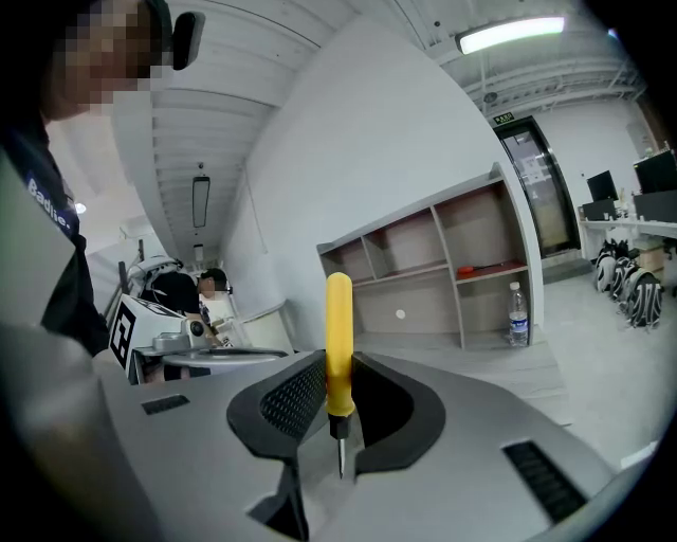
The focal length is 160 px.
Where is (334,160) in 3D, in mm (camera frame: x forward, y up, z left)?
(827, 650, 26)

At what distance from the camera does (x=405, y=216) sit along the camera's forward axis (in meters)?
0.551

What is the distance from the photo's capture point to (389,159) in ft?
2.083

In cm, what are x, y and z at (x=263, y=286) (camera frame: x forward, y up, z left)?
(189.7, -18.9, 94.7)

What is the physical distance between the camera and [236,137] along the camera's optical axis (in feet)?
4.155

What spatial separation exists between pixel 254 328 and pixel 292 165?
4.076 ft

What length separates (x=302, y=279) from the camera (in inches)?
51.13

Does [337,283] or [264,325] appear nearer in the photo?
[337,283]

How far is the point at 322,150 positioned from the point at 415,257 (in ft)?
2.795

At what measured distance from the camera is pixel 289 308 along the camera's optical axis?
61.79 inches

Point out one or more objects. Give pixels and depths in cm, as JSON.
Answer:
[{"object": "screwdriver", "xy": [336, 339], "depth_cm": 10.2}]

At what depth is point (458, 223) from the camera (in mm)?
522

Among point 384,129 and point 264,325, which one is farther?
point 264,325

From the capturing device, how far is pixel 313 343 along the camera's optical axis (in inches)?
55.77

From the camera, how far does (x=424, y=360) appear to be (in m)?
0.528

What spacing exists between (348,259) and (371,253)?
0.817 ft

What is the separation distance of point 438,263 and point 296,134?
1.292m

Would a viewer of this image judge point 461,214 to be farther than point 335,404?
Yes
